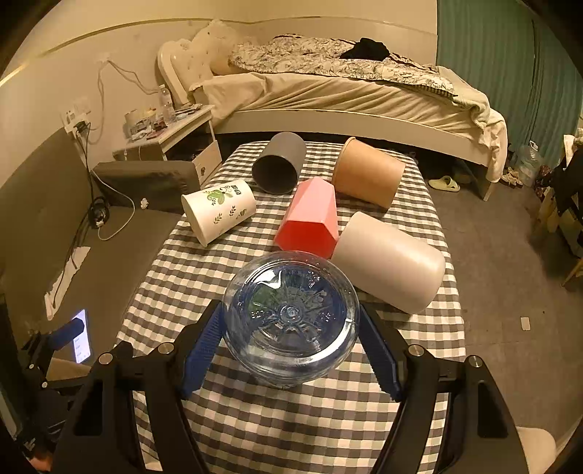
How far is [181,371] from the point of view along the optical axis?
6.2cm

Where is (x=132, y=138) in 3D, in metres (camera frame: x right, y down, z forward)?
(-0.750, -0.506, 0.773)

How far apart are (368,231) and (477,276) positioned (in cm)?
97.6

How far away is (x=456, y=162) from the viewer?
1288 millimetres

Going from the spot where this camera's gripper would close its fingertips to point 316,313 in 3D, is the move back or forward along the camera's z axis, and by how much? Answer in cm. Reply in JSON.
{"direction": "back", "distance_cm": 2.3}

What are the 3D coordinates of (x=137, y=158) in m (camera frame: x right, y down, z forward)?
(-0.695, -0.392, 0.789)

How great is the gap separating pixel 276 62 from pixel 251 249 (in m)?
1.37

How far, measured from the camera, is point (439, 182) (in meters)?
1.17

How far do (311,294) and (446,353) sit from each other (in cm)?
17.8

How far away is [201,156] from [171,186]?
22.46 inches

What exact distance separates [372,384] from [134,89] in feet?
4.91

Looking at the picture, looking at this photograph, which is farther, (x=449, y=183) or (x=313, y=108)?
(x=449, y=183)

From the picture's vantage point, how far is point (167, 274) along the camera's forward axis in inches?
10.02

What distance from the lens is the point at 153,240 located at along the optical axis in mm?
584

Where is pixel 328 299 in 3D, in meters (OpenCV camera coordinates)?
(0.019, 0.028, 0.111)

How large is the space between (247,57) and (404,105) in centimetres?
101.7

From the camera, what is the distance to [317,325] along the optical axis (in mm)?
102

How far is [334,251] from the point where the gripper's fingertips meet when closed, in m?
0.08

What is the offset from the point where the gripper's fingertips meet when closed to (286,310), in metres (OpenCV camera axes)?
(-0.003, -0.005, -0.022)

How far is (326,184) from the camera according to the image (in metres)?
0.27

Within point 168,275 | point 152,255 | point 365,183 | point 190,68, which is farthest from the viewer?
point 190,68

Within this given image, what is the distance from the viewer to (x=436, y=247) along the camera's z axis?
0.26 m

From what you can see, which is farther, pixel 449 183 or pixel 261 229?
pixel 449 183

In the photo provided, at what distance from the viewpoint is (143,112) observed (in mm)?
884

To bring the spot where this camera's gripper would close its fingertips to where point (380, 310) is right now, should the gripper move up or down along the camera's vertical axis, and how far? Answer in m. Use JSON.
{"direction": "down", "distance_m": 0.031}

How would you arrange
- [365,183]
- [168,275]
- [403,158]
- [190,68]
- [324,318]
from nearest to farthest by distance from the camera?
1. [324,318]
2. [168,275]
3. [365,183]
4. [403,158]
5. [190,68]

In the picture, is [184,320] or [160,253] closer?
[184,320]
